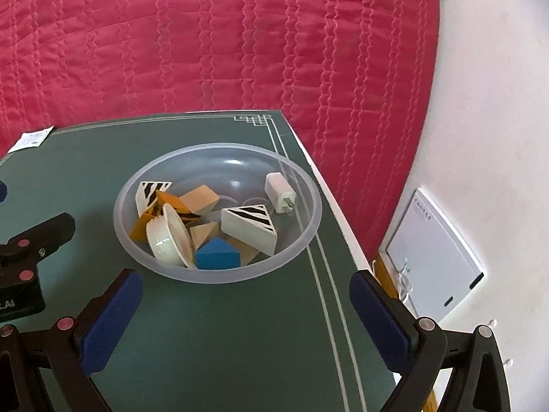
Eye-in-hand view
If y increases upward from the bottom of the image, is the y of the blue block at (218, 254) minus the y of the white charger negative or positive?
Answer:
negative
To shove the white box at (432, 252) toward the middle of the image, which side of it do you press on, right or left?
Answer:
right
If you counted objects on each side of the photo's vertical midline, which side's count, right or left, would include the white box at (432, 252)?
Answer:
right
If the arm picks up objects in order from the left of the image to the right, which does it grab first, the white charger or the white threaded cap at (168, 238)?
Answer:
the white threaded cap
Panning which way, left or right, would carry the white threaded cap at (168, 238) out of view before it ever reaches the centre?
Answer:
right
